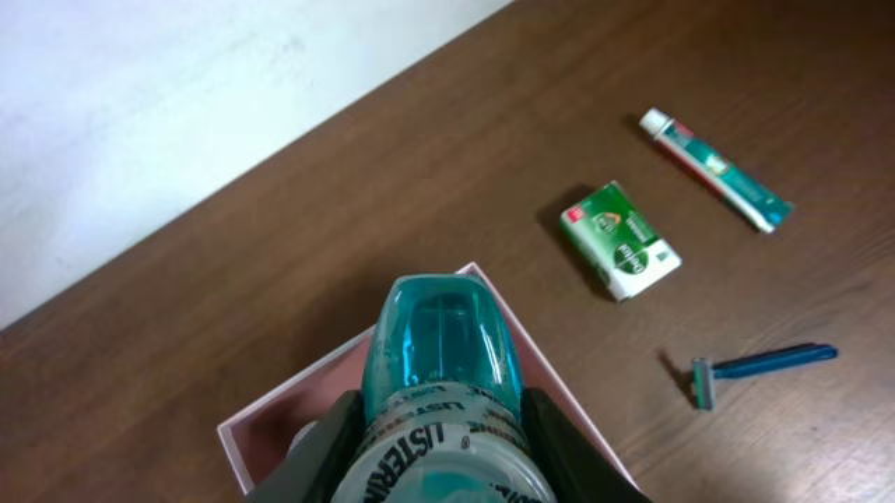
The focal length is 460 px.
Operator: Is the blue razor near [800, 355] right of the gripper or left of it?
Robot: Relative to the end effector, the blue razor near [800, 355] falls on the right.
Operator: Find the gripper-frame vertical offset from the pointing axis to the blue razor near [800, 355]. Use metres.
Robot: The gripper's vertical error to the blue razor near [800, 355], expressed in its own frame, is 0.153 m down.
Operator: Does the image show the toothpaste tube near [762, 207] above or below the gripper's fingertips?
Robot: In the image, the toothpaste tube near [762, 207] is above the gripper's fingertips.
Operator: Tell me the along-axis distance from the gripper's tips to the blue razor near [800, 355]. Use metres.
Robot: Depth-wise, along the approach, the blue razor near [800, 355] lies in front of the fingers by 0.207 m.
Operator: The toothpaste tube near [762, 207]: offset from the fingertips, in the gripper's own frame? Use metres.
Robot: In the end effector's own frame, reaching the toothpaste tube near [762, 207] takes a move of 0.268 m right, 0.062 m down and 0.292 m forward.
